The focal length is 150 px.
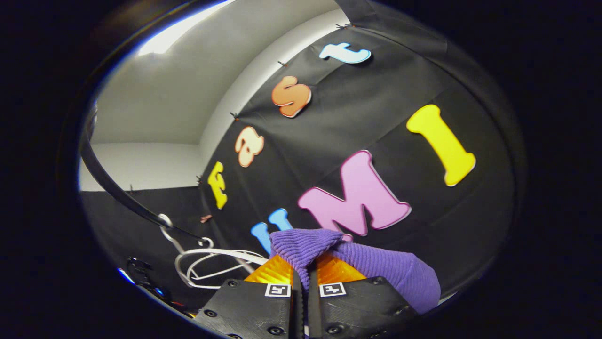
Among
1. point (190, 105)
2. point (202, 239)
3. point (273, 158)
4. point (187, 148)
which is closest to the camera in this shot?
point (202, 239)

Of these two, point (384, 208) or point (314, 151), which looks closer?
point (384, 208)

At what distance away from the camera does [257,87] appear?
130.9cm

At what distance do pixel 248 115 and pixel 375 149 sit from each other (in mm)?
756

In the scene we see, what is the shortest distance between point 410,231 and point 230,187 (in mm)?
947

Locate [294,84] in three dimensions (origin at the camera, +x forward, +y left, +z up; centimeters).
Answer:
(62.2, 3.9, 49.9)

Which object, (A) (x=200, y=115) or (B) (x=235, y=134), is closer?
(B) (x=235, y=134)

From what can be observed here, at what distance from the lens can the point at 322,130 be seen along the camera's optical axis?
1.755 ft

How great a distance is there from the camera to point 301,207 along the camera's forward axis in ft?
1.84

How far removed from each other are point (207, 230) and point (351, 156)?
1.19m

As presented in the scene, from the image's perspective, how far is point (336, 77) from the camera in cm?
50.6

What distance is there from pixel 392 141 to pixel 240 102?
66.14 inches

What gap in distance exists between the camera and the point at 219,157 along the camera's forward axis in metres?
0.97

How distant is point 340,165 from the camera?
48.3cm

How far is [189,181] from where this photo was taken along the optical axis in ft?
5.47

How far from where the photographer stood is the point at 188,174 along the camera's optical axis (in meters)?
1.73

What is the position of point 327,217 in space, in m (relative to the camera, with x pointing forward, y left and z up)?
(0.496, -0.088, -0.176)

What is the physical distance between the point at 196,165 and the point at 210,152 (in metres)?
0.37

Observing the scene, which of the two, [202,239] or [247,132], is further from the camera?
[247,132]

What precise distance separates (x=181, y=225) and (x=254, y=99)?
1290mm

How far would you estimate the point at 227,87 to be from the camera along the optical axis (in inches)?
65.67

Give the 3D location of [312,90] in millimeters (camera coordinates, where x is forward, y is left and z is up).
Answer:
(567, -48, 410)

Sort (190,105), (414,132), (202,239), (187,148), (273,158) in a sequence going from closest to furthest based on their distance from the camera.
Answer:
(414,132) < (202,239) < (273,158) < (190,105) < (187,148)
